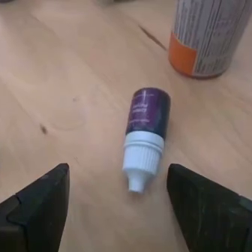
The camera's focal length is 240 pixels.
Question: Please estimate the fingertips' distance from the orange-bottomed bottle seen at column 208, row 34.
A: 0.104 metres B: 0.072 metres
Answer: B: 0.072 metres

Question: Determine how far the end effector tips are from the tiny purple bottle seen at column 144, row 136.
Answer: 0.020 metres

